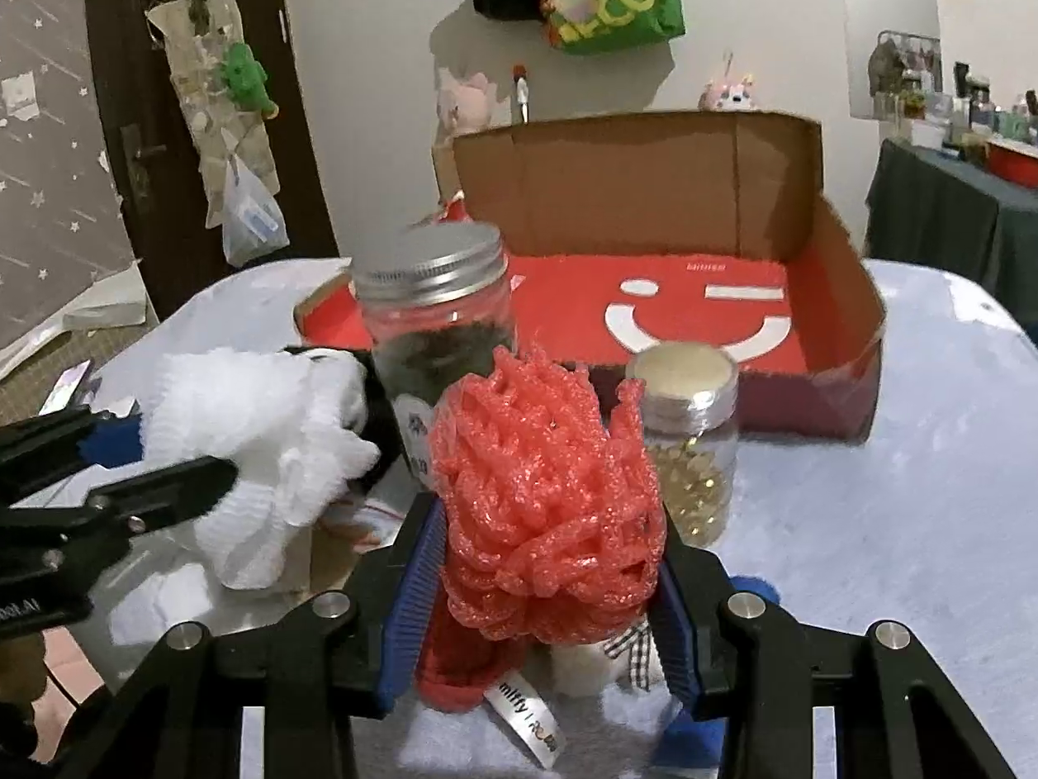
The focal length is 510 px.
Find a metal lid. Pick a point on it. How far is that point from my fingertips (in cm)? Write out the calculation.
Where the fingertips would meet: at (538, 517), depth ≈ 12.9 cm
Metal lid: at (444, 261), depth ≈ 15.8 cm
Ahead = object depth - fingertip depth = 15.8 - 12.9 = 2.9 cm
Right of the fingertips ≈ -3.0 cm
Down from the fingertips ≈ -7.3 cm
Straight-line distance = √(ahead² + right² + down²) = √(2.9² + (-3.0)² + (-7.3)²) = 8.4 cm
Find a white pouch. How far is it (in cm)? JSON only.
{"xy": [251, 216], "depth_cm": 124.8}
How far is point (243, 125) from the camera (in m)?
1.244
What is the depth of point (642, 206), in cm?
45.1
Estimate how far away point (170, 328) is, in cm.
54.2
